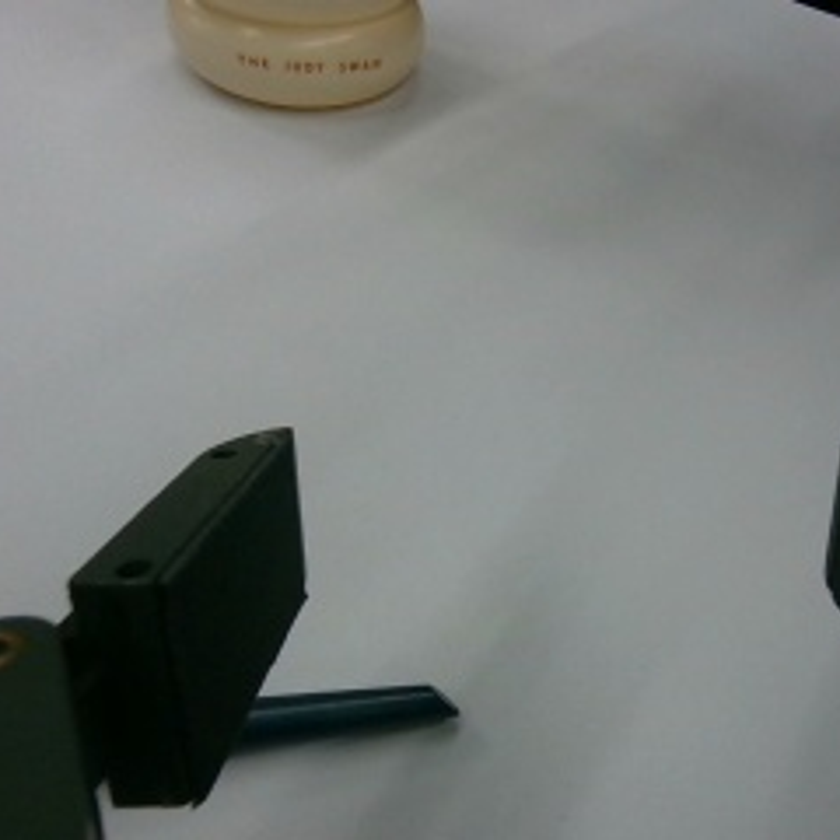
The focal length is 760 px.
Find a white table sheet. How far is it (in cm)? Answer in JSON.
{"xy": [554, 351], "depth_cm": 23.2}
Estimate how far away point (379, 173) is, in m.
0.282
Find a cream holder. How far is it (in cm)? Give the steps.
Position in the image: (295, 50)
Edge pixels: (183, 56), (418, 56)
Apparent size = 418 - 183 = 235 px
True size ≈ 9.0 cm
Depth = focal length · true size / apparent size = 760 · 9.0 / 235 = 29.1 cm
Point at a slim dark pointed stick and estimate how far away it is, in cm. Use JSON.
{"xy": [351, 712], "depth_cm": 14.7}
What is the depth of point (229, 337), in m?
0.216
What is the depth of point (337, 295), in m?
0.234
